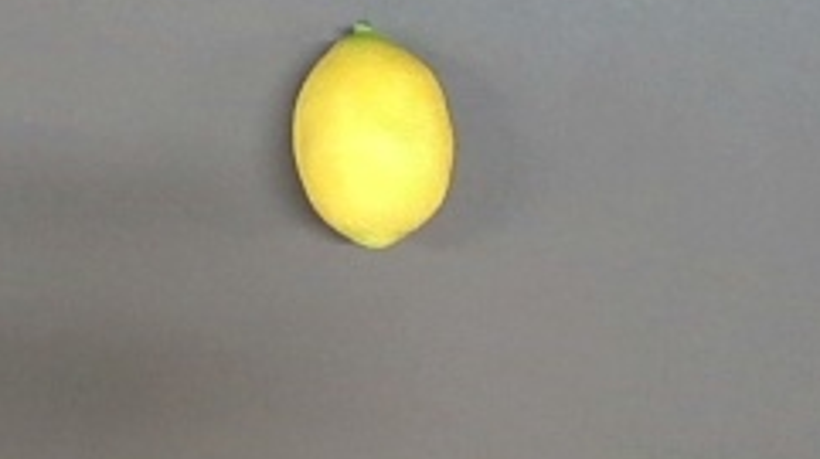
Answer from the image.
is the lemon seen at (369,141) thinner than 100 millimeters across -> Yes.
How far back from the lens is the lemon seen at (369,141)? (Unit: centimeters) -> 51.5 centimeters.
